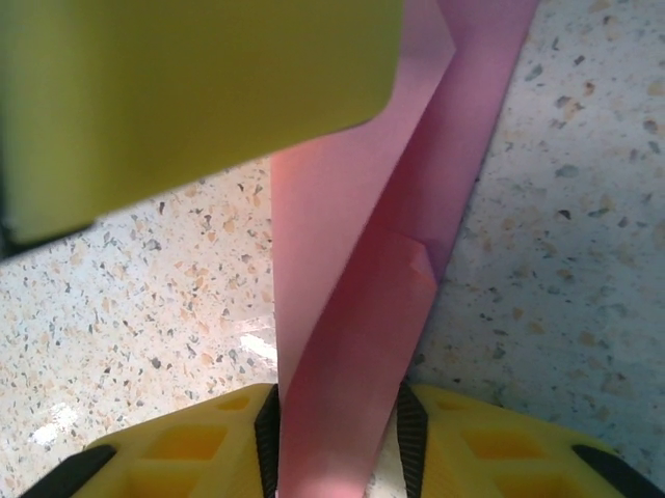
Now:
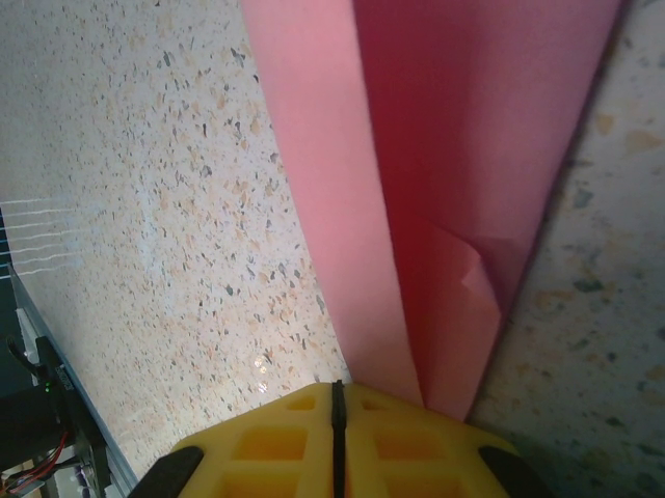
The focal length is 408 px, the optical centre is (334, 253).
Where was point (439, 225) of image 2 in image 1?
moved
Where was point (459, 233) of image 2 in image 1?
moved
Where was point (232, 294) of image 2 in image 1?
[159, 367]
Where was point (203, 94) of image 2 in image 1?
hidden
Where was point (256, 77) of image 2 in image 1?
[241, 186]
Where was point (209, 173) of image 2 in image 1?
[157, 248]
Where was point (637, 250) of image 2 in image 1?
[524, 389]
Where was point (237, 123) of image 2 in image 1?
[207, 216]
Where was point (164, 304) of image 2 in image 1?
[43, 363]
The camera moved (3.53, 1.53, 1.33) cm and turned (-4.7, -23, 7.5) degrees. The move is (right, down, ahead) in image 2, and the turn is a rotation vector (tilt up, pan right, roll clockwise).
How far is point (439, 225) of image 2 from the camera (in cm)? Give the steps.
Same point in image 1: it moved, so can't triangulate
Depth by eye ~ 6.7 cm
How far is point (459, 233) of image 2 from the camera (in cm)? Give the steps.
Same point in image 1: it moved, so can't triangulate
Depth by eye ~ 6.5 cm
